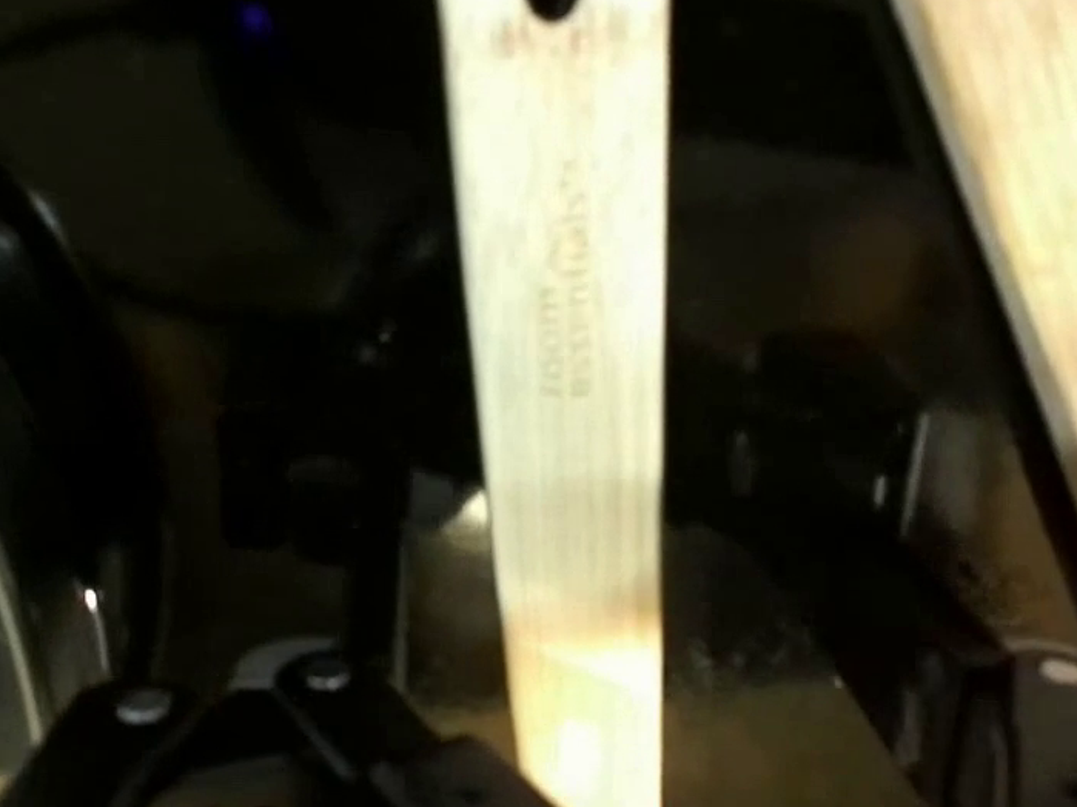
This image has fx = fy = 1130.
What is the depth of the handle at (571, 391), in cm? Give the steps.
True span ≈ 2.5 cm
Edges: (475, 391), (664, 391)
Span in pixels = 664 − 475 = 189 px
Distance from the camera = focal length × true span ÷ span in pixels = 1130 × 2.5 ÷ 189 = 14.9 cm
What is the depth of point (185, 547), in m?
0.162
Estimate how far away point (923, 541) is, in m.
0.161
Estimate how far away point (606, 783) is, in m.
0.173
